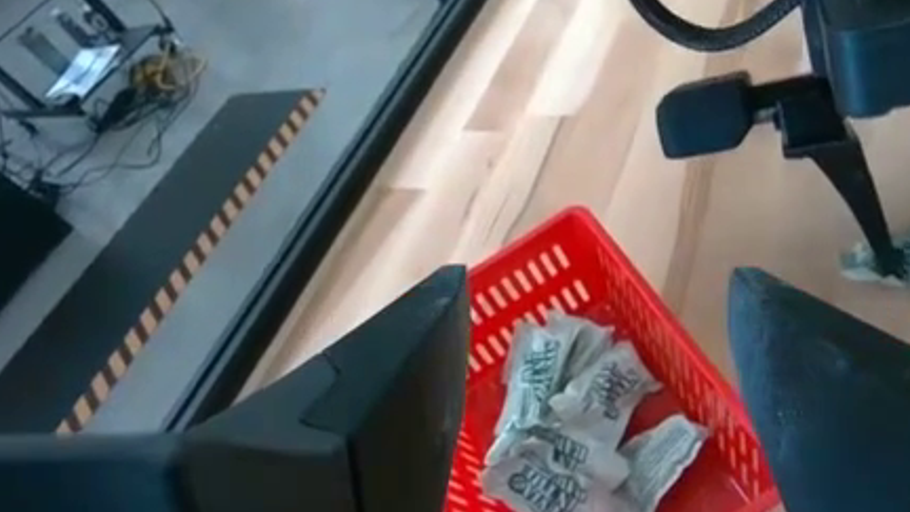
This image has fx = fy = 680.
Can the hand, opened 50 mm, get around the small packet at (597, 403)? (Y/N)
Y
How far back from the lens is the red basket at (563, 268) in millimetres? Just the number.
324
